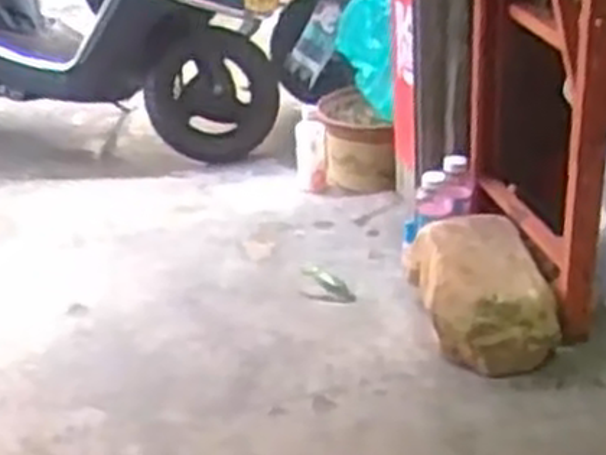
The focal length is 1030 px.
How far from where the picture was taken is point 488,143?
6.820 ft

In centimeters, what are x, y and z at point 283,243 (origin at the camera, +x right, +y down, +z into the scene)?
(-4.2, 3.5, 224.5)

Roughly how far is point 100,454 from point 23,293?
65.3 centimetres

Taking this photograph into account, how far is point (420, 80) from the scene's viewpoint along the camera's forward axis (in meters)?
2.148

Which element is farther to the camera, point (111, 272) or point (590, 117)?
point (111, 272)

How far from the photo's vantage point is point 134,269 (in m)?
2.201

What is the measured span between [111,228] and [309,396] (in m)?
0.910

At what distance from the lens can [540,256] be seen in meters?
1.903

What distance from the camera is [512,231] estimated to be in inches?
76.91

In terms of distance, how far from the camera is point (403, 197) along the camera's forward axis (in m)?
2.339

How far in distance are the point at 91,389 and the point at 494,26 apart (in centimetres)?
101.1

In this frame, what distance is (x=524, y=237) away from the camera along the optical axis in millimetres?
1951

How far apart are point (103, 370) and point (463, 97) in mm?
886

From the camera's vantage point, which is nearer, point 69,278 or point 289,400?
point 289,400

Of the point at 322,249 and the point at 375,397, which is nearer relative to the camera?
the point at 375,397

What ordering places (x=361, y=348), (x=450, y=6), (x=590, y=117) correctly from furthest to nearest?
(x=450, y=6)
(x=361, y=348)
(x=590, y=117)

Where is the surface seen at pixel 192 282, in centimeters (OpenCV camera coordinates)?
(-22.6, 11.3, 210.9)

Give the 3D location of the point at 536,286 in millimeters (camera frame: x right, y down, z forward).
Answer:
(397, 101, 1752)

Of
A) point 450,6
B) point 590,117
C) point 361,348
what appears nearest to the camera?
point 590,117

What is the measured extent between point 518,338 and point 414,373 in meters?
0.185

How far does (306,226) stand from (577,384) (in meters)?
0.809

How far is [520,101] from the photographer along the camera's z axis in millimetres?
2020

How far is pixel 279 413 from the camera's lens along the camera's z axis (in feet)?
5.508
